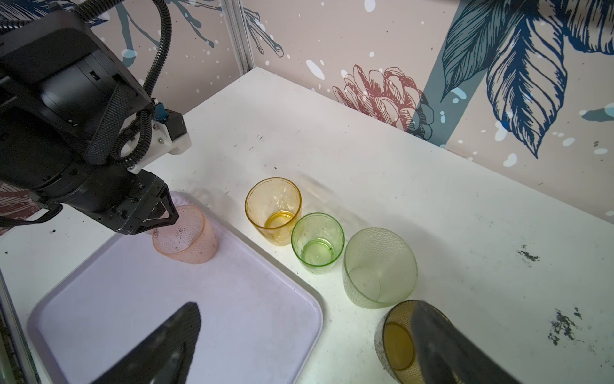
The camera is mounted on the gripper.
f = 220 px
Scanning the image like a line of English text, which would you come to first, the brown tumbler at [397, 342] or the amber tumbler at [274, 211]?
(1) the amber tumbler (2) the brown tumbler
Answer: 1
Is it wrong to say the brown tumbler at [397, 342] isn't to the left of the amber tumbler at [274, 211]?
(1) yes (2) no
Answer: 2
Looking from the bottom of the picture upward, is the brown tumbler at [397, 342] seen earlier than the amber tumbler at [274, 211]?
(1) yes (2) no
Answer: 1
